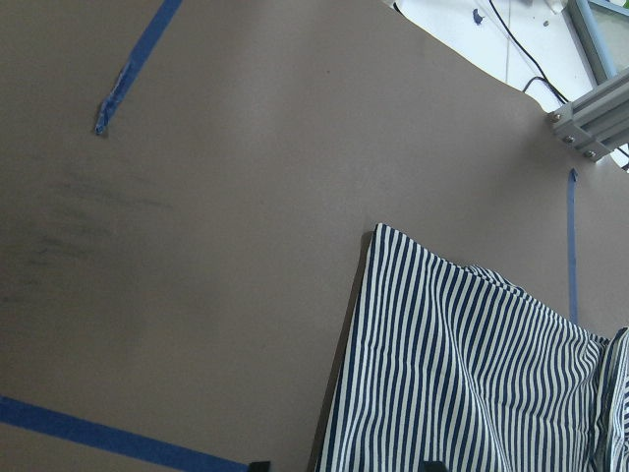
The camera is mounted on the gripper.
Which one's nearer, the surface at (381, 271) or the surface at (220, 403)? Return JSON.

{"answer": "surface at (220, 403)"}

I want to know how far the surface at (206, 250) is from the camera. (in mm) A rough figure will do. Return JSON.

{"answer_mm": 267}

In this picture, how far from the camera is the surface at (532, 22)? (in mm) A rough figure will do. Return JSON.

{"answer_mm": 773}

What's the distance from my viewpoint to the surface at (557, 69)? (in mm) A rough figure will do. Return JSON.

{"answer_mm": 757}

how far away is the surface at (415, 17) from the camera in this shot
(in mm) A rough figure will do. Return JSON.

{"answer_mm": 622}

Give me the depth of the surface at (73, 34). (in mm) A rough figure will do. Return JSON.

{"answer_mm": 273}

Tell me the distance between the surface at (220, 403) and the surface at (415, 17). (in mm) A rough figure will do. Return JSON.

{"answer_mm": 575}

